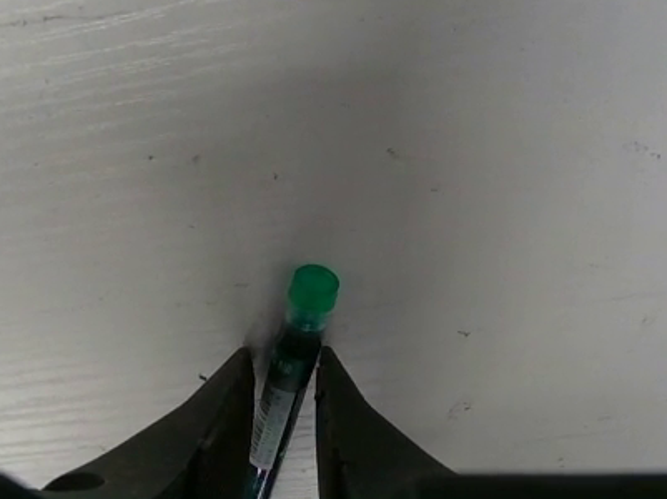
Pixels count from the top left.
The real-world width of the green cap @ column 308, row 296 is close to 1.0 cm.
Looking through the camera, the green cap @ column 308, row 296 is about 13.2 cm away.
